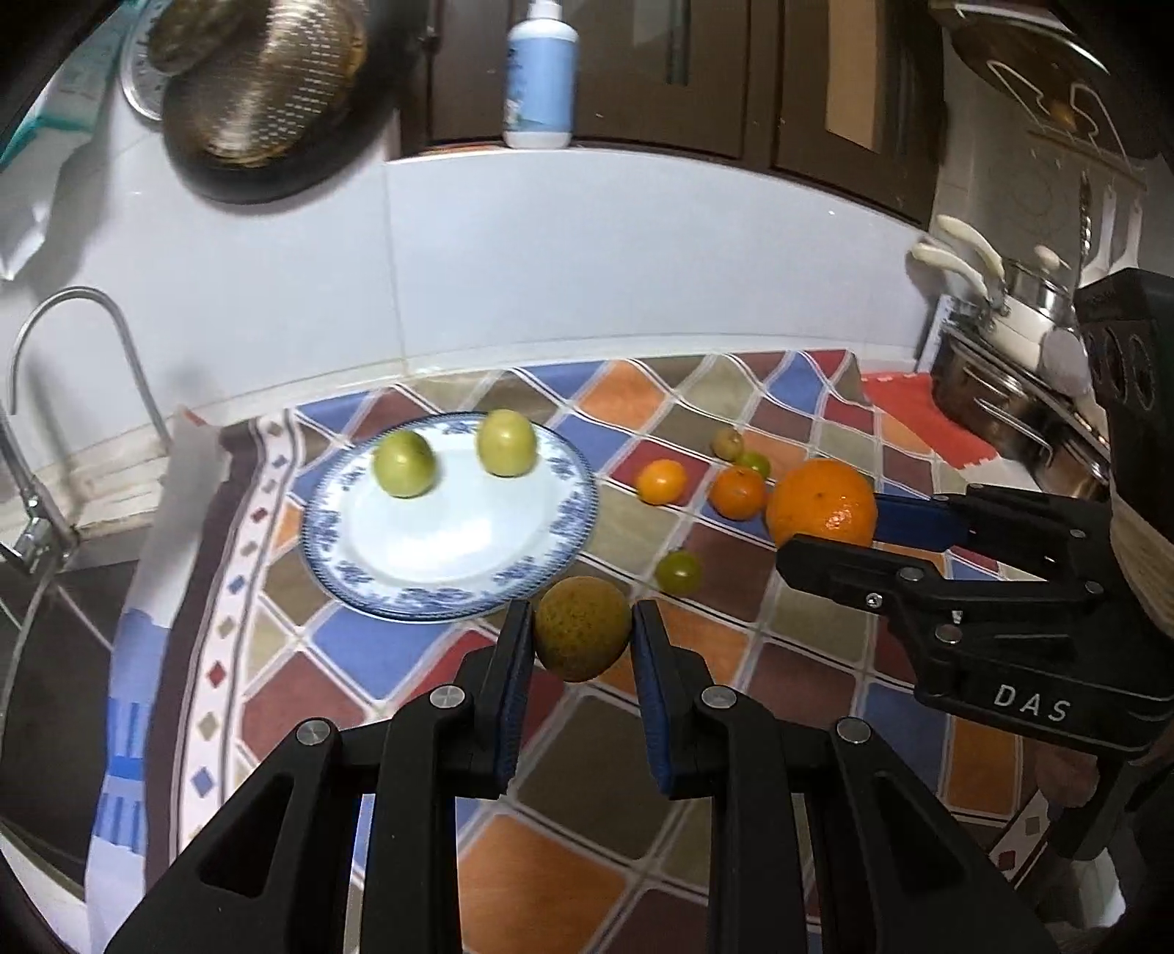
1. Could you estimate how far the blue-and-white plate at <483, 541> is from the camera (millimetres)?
About 295 millimetres.
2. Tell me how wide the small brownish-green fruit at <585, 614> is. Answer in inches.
About 0.9 inches.
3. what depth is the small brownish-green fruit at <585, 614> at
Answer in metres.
About 0.107 metres.
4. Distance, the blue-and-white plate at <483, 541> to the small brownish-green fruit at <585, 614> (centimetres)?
About 19.9 centimetres.
